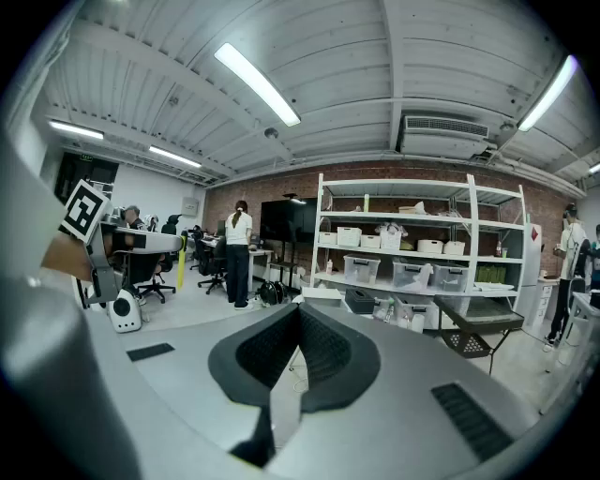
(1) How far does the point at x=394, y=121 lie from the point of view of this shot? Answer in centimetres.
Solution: 133.9 cm
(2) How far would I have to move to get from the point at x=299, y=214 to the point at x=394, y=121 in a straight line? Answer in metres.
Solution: 1.907 m
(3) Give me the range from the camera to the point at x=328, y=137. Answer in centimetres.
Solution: 219.7 cm
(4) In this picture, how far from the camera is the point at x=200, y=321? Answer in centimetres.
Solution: 137.1 cm
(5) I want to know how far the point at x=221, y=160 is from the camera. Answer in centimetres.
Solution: 322.9 cm
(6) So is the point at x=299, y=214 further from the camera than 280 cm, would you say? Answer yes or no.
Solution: no
